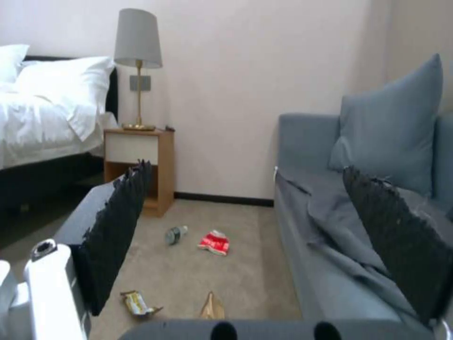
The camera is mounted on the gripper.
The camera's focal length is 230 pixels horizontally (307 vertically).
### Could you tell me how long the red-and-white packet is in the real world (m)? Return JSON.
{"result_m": 0.15}

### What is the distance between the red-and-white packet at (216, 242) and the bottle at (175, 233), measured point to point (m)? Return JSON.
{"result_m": 0.23}

